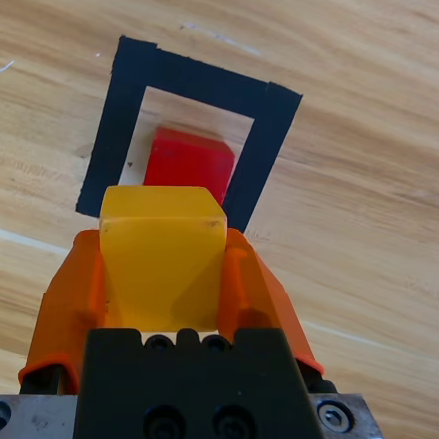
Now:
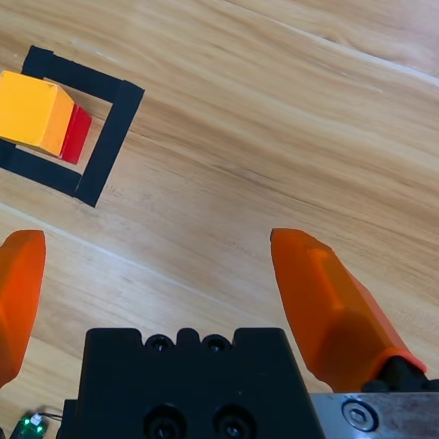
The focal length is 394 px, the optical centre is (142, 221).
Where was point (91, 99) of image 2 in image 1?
[221, 115]
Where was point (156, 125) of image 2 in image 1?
[316, 146]
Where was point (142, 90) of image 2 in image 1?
[298, 96]
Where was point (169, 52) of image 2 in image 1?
[341, 31]
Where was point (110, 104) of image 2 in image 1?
[250, 120]
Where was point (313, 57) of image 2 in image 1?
out of view
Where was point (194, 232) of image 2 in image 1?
[361, 276]
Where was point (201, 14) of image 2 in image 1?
out of view
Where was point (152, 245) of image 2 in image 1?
[307, 295]
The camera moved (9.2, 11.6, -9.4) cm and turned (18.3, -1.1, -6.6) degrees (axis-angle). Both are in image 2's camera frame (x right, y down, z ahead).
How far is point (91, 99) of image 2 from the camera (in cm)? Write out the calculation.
Same point in image 1: (221, 115)
Lens distortion: small
Without the rotation = (221, 115) rotated by (-18.3, 1.1, 6.6) degrees = (231, 253)
Parallax in y = 253 − 99 = 154 px
Pixels from centre = 253 − 221 = 32 px
Depth = (focal length × move down − pixels from centre × move ahead) ÷ parallax = (394 × 11.6 − 32 × (-9.4)) ÷ 154 = (4570.4 − (-300.8)) ÷ 154 = 4871.2 ÷ 154 = 31.6 cm
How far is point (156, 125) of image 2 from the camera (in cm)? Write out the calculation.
Same point in image 1: (316, 146)
Lens distortion: small
Without the rotation = (316, 146) rotated by (-18.3, 1.1, 6.6) degrees = (325, 294)
Parallax in x = 325 − 156 = 169 px
Pixels from centre = 325 − 142 = 183 px
Depth = (focal length × move right − pixels from centre × move ahead) ÷ parallax = (394 × 9.2 − 183 × (-9.4)) ÷ 169 = (3624.8 − (-1720.2)) ÷ 169 = 5345 ÷ 169 = 31.6 cm
